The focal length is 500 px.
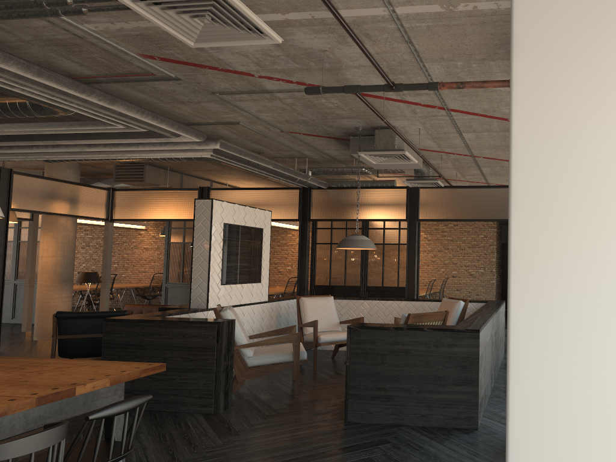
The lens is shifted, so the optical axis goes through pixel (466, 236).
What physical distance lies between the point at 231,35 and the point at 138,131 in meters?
3.22

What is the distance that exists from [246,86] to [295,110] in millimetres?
795

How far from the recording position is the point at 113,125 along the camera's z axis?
507cm

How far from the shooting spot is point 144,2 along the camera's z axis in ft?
8.57

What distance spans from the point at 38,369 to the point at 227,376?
2097 millimetres

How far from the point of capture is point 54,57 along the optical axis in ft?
14.1

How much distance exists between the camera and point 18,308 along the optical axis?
1080cm

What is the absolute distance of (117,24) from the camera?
12.1ft

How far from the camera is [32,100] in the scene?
14.3ft

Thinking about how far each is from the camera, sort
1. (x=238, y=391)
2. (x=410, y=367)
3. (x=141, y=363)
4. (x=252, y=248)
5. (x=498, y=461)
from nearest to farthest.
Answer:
(x=141, y=363), (x=498, y=461), (x=410, y=367), (x=238, y=391), (x=252, y=248)

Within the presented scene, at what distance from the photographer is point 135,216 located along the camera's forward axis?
939cm

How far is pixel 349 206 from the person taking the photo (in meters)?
8.84

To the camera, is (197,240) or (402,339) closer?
(402,339)

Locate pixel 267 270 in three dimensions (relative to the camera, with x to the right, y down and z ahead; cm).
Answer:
(-283, 49, 713)

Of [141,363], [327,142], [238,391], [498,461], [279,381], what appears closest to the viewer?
[141,363]

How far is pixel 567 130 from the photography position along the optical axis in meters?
0.83

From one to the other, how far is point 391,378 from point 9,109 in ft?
14.7

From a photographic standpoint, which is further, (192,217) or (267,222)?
(192,217)

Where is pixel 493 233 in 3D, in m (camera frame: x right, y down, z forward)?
(0.71, -0.06, 13.25)

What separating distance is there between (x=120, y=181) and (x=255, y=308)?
4201 millimetres

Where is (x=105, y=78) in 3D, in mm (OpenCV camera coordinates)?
(-3450, -1503, 4773)

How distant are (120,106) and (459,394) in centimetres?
391

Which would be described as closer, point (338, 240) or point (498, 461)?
point (498, 461)
